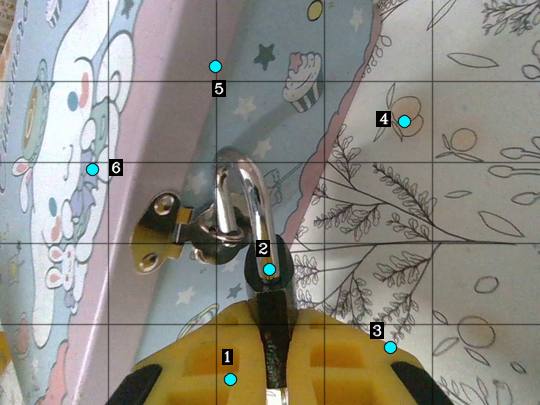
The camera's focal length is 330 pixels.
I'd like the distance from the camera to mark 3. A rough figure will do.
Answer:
7 centimetres
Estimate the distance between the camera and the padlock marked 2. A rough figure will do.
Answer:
8 centimetres
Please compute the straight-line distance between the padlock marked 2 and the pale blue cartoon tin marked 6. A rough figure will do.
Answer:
5 centimetres
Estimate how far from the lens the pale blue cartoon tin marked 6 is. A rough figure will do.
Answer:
8 centimetres
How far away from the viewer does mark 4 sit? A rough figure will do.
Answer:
11 centimetres
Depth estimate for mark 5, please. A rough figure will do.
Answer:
7 centimetres
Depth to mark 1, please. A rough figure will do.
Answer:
6 centimetres
